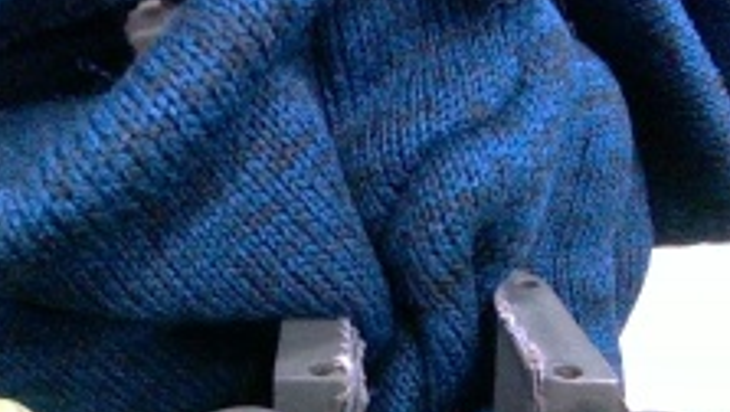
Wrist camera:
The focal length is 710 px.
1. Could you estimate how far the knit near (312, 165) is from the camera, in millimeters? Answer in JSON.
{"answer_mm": 87}
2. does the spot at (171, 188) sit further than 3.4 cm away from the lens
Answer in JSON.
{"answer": true}
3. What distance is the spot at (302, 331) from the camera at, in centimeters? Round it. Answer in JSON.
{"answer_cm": 9}
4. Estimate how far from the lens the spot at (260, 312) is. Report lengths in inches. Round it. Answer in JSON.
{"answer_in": 3}
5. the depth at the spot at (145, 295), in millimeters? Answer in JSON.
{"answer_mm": 81}
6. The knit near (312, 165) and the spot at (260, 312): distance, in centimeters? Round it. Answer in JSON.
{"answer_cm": 2}
